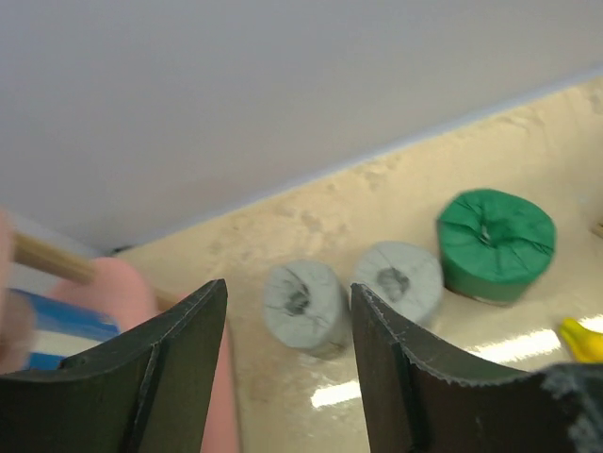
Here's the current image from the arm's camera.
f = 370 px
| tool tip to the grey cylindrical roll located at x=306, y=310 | 28.5 centimetres |
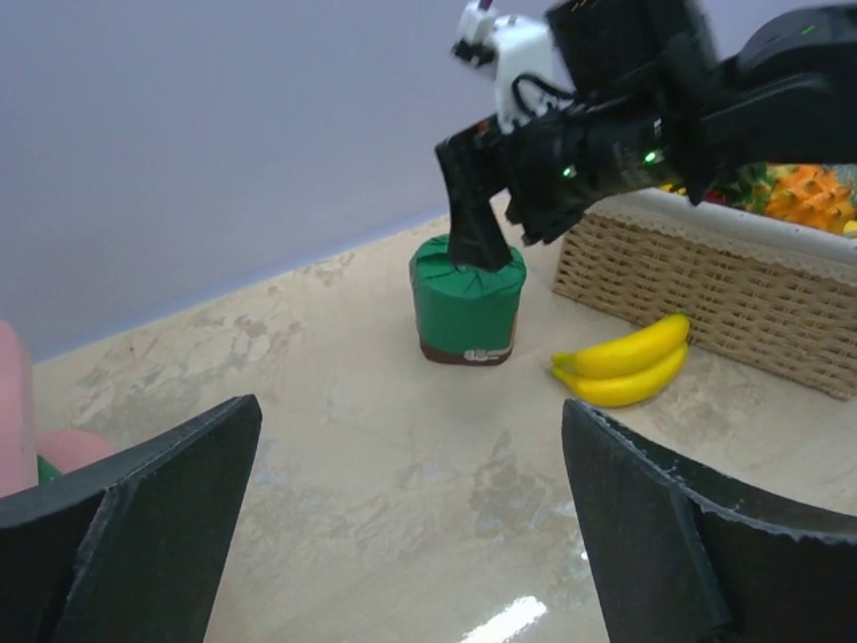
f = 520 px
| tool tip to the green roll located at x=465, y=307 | 38.5 centimetres |
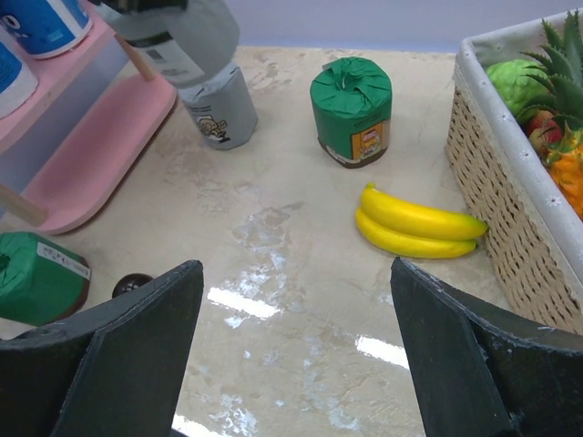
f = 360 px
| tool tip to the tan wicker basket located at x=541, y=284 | 28.9 centimetres |
